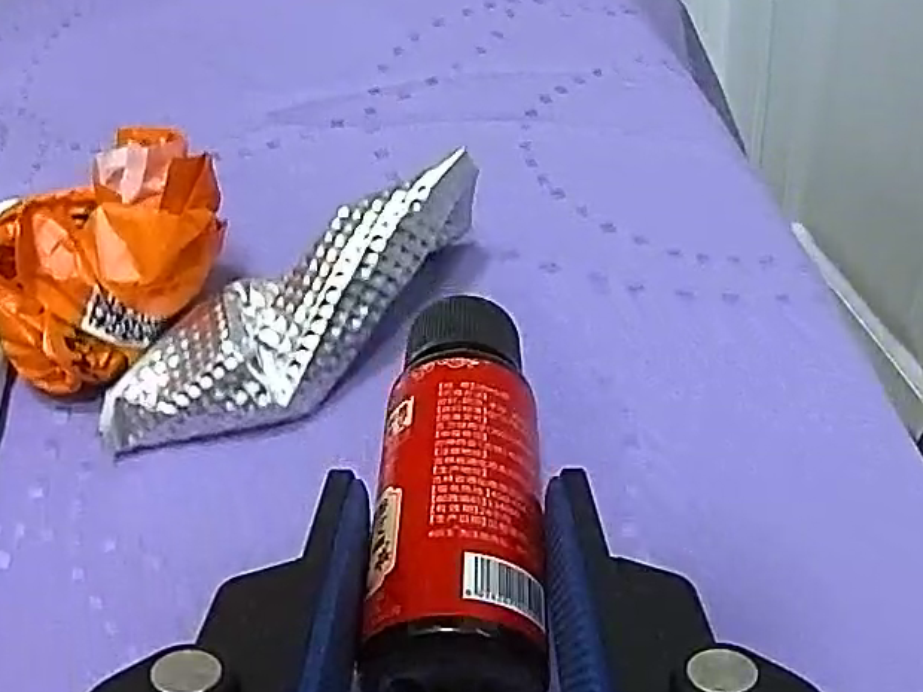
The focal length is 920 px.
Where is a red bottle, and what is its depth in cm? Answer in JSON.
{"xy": [456, 487], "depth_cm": 11.6}
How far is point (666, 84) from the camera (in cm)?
23.4
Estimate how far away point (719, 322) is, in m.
0.172
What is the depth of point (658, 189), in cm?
20.1
